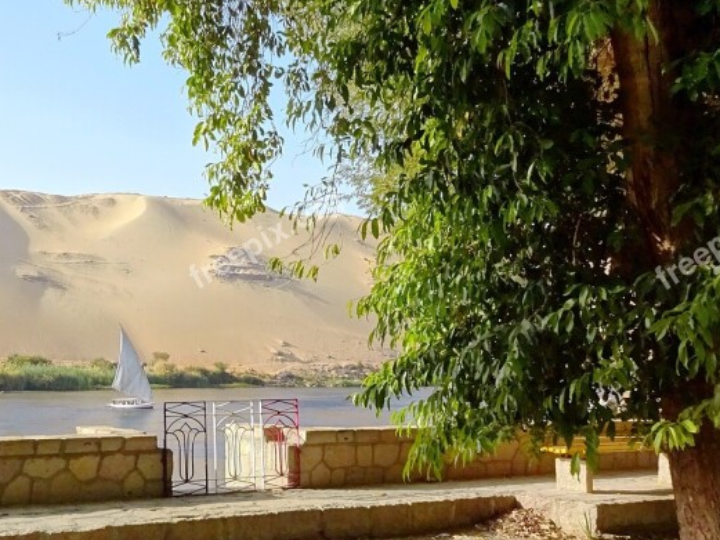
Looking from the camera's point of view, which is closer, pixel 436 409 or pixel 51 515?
pixel 436 409

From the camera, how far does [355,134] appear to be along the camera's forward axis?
476 centimetres

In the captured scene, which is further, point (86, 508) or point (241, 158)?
point (86, 508)

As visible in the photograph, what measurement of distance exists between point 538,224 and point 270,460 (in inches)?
268

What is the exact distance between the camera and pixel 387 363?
434cm

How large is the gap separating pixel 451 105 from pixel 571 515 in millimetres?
4942

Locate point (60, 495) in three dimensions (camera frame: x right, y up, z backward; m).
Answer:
(-2.75, -2.07, -8.11)

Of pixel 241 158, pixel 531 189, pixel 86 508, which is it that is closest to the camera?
pixel 531 189

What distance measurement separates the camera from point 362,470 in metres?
9.61

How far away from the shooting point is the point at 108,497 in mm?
8357

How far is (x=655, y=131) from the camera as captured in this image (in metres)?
3.95

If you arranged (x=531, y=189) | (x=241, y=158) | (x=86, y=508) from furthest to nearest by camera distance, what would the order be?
(x=86, y=508) > (x=241, y=158) > (x=531, y=189)

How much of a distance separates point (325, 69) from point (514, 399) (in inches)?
138

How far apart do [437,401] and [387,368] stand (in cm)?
28

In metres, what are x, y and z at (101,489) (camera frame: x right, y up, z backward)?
(-2.43, -2.07, -8.32)

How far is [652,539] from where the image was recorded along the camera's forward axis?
7.70m

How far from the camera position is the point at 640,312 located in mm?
3584

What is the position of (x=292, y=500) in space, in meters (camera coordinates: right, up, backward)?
(-0.63, -2.14, -8.30)

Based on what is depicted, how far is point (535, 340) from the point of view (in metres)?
3.77

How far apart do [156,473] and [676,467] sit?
5.55 metres

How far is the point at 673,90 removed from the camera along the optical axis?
359 centimetres

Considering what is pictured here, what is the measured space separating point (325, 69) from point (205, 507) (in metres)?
3.90

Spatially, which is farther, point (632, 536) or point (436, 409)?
point (632, 536)
